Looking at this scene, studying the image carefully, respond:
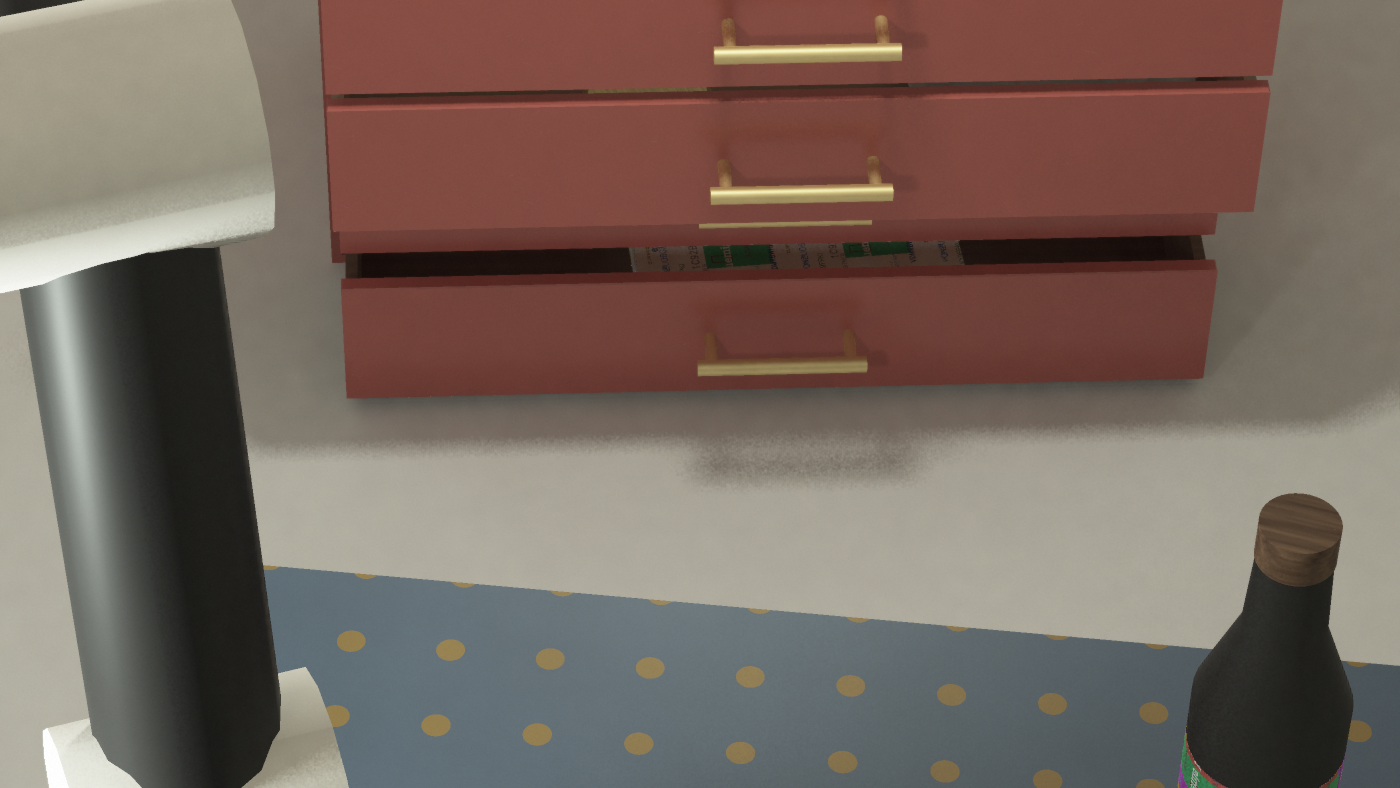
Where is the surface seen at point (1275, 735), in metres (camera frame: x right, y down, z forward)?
(0.210, 0.125, 1.639)

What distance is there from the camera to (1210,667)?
165.4cm

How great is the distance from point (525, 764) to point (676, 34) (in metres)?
0.986

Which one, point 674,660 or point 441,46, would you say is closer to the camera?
point 674,660

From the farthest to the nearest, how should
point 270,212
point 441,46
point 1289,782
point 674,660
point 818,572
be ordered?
1. point 818,572
2. point 441,46
3. point 674,660
4. point 1289,782
5. point 270,212

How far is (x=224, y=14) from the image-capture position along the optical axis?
1.417 m

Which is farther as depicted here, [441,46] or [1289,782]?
[441,46]

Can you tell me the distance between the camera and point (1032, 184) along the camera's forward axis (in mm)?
2827

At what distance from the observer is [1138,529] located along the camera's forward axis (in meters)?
2.977

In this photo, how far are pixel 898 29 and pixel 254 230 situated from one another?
1336 mm

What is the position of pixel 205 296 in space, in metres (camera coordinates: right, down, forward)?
(-0.160, -0.032, 1.452)

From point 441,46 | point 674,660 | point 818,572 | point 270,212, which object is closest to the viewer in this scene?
point 270,212

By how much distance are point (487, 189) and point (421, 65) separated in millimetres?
108

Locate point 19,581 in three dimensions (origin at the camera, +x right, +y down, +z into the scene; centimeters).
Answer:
(-44.4, 12.2, 292.5)

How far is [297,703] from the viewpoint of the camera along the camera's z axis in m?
1.557

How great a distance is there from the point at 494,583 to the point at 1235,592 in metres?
0.486

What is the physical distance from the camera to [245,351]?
10.112 feet

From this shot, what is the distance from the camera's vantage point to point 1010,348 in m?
3.037

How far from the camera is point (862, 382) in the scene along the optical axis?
3.052m

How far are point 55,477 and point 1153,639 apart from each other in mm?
1513

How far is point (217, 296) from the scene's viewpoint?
1.459m

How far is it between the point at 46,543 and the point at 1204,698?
143.5cm

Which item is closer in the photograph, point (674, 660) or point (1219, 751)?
point (1219, 751)
